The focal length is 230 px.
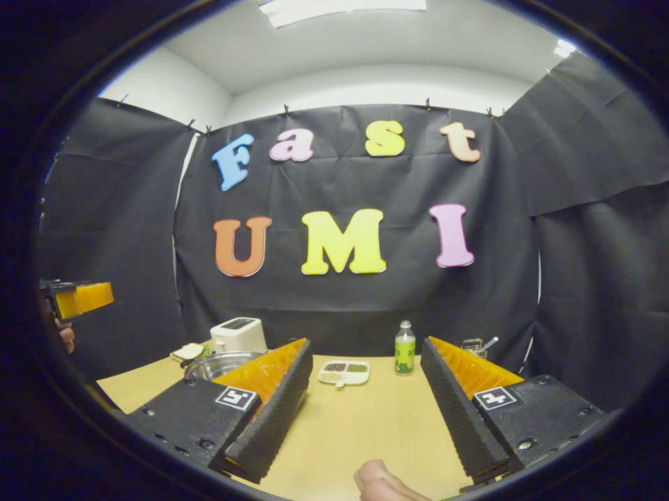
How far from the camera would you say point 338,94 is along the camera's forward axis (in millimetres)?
1194

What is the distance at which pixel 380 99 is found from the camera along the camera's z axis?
3.661ft

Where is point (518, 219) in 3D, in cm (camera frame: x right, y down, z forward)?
(83.5, -17.3, 76.5)

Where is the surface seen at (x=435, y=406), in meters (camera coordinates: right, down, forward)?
(0.226, 0.430, 0.374)

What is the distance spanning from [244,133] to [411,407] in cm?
155.7

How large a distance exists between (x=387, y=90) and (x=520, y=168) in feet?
3.441

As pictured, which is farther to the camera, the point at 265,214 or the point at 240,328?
the point at 265,214

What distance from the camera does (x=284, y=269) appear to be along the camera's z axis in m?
0.948

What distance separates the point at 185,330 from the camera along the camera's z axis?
0.895 meters

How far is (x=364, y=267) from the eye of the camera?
91.1cm

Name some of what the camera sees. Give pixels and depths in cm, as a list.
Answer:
- bottle [403,356]: 56.4 cm
- divided dish [343,373]: 59.9 cm
- table [370,425]: 33.9 cm

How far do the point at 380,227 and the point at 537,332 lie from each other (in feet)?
3.230

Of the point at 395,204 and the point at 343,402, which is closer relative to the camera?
the point at 343,402

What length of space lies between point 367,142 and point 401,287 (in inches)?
30.75

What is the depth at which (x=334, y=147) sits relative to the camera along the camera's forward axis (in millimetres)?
994

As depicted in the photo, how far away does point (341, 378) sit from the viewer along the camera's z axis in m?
0.568

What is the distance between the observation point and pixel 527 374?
2.181 ft
